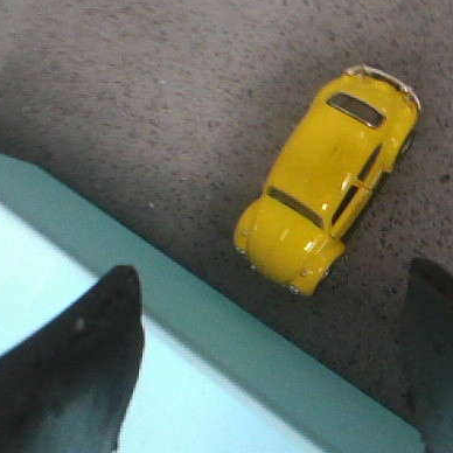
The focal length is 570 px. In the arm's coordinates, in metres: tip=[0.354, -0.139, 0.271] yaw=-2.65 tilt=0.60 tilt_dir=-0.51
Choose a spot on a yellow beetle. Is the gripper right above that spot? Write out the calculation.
Yellow beetle: pixel (353, 133)
Spot straight below the gripper: (372, 288)
Offset right in the picture ≈ -0.004 m
Offset up in the picture ≈ 0.063 m
Picture right, in the arm's axes = (cos(yaw), sin(yaw)) = (cos(-2.65), sin(-2.65)) = (-0.882, -0.472)
Picture up, in the arm's axes = (-sin(yaw), cos(yaw)) = (0.472, -0.882)
Move = offset right × picture right + offset up × picture up = -0.004 × (-0.882, -0.472) + 0.063 × (0.472, -0.882) = (0.033, -0.054) m
Goal = tip + move = (0.354, -0.139) + (0.033, -0.054) = (0.387, -0.193) m
Distance to move = √(0.033² + (-0.054)²) = 0.063 m
Lined up (within 0.02 m)? 0.063 ≥ 0.02, so no
